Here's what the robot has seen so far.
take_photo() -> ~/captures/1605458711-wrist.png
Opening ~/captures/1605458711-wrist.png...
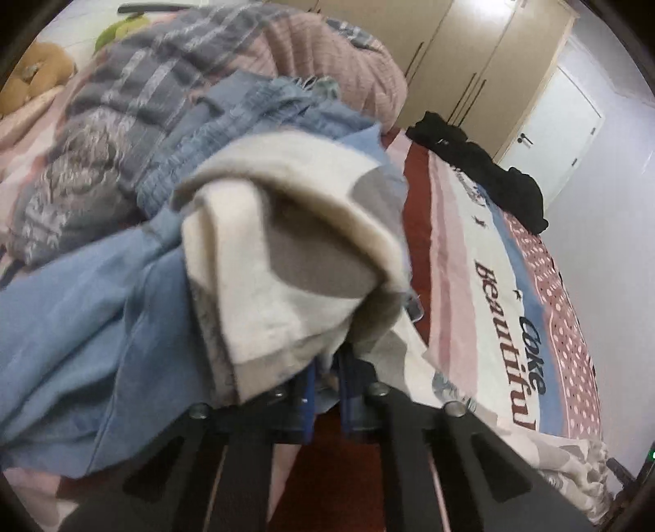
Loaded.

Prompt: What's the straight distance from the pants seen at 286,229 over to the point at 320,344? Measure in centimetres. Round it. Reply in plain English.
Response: roughly 4 cm

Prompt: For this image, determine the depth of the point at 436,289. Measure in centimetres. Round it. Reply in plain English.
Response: The camera is 28 cm from the point at 436,289.

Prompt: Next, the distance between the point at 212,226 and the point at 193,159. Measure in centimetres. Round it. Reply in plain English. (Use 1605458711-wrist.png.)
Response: Straight line: 16 cm.

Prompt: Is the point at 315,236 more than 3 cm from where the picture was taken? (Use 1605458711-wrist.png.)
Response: yes

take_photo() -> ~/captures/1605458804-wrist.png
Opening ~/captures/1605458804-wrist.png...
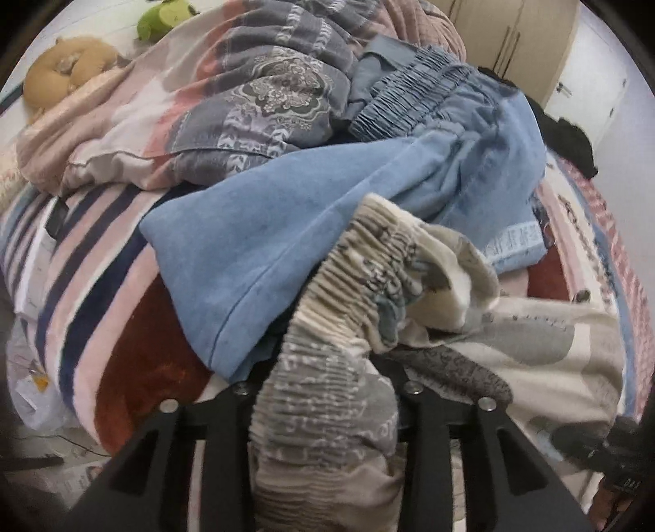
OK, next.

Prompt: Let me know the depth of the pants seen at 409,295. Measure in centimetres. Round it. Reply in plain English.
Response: 8 cm, roughly.

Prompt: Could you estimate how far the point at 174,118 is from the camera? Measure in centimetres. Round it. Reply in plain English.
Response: 17 cm from the camera.

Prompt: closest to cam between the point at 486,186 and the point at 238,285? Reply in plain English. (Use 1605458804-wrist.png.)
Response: That's the point at 238,285.

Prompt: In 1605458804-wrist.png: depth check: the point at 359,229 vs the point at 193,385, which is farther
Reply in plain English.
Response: Looks like the point at 193,385.

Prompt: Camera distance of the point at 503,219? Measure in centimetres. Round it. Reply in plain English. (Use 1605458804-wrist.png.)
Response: Roughly 12 cm from the viewpoint.

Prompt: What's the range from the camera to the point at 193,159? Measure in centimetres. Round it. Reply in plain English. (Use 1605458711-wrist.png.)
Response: It's 17 cm away.

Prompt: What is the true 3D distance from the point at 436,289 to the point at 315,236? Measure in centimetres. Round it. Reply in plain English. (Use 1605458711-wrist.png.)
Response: Approximately 25 cm.

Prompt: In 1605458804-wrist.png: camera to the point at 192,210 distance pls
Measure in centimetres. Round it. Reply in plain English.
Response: Around 9 cm.

